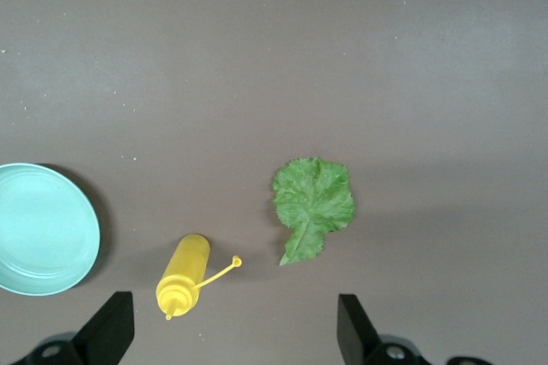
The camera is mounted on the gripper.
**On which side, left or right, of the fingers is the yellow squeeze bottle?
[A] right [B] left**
B

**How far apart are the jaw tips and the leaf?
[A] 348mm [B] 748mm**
A

